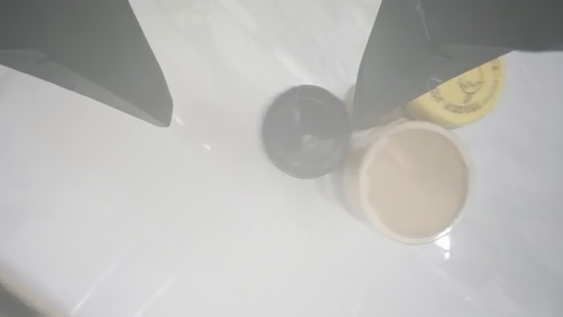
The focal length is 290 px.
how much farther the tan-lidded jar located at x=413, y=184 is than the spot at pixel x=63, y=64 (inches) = 2.8
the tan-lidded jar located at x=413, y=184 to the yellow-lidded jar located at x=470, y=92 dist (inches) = 2.1
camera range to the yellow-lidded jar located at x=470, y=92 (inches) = 5.4
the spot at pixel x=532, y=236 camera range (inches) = 10.4
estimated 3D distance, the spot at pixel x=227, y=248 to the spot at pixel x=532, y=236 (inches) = 11.2
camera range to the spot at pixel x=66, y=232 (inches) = 8.7
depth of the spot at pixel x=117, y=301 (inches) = 8.9
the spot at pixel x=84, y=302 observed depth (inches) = 8.8
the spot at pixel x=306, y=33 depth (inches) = 9.4
